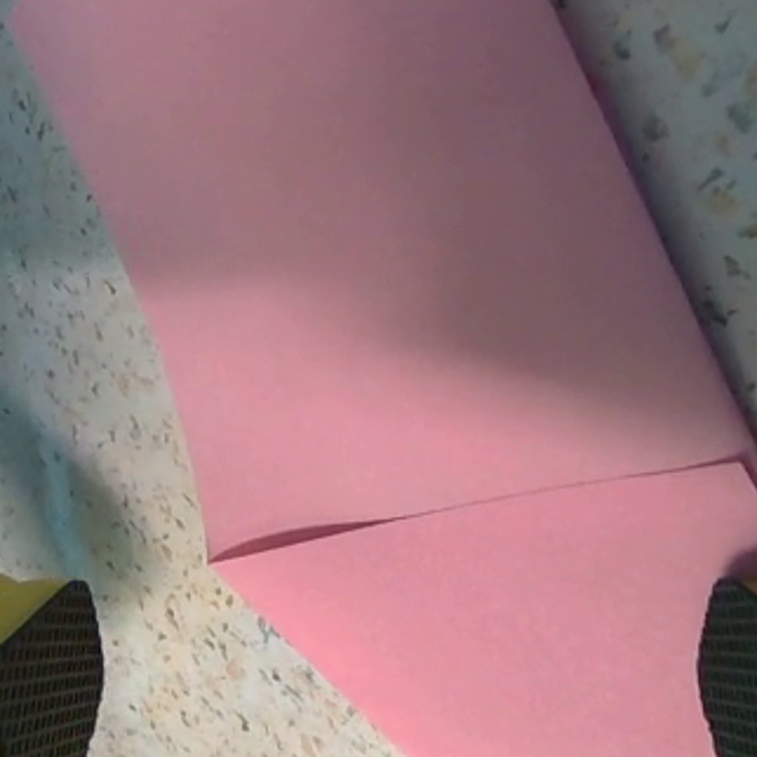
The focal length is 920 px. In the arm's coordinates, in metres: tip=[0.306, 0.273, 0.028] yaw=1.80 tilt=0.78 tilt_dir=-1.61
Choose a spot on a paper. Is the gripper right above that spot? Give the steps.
Paper: pixel (438, 358)
Going straight down, the gripper lands at: (536, 538)
Error right in the image ≈ -0.015 m
Error up in the image ≈ 0.020 m
Image right, in the arm's axes = (cos(yaw), sin(yaw)) = (cos(1.80), sin(1.80)) = (-0.227, 0.974)
Image up, in the arm's axes = (-sin(yaw), cos(yaw)) = (-0.974, -0.227)
Move = error right · image right + error up · image up = -0.015 · (-0.227, 0.974) + 0.020 · (-0.974, -0.227) = (-0.016, -0.019) m
New position = tip + move = (0.306, 0.273) + (-0.016, -0.019) = (0.290, 0.254) m
Length of the move = √((-0.016)² + (-0.019)²) = 0.025 m
Lined up (within 0.02 m)? 0.025 ≥ 0.02, so no
